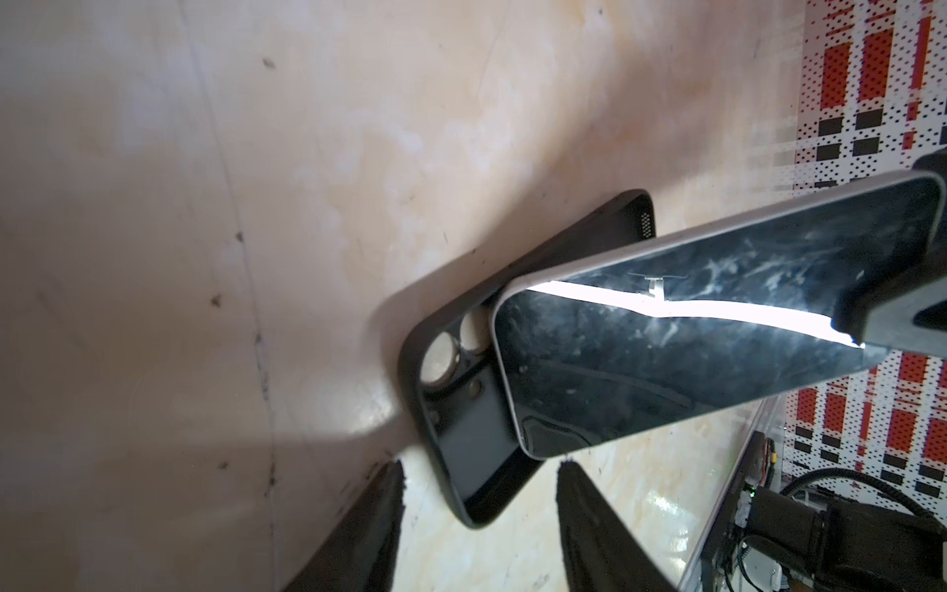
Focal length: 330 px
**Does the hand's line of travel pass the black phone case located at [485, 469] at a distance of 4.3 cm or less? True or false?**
True

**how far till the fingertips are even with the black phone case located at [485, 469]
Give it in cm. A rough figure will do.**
2 cm

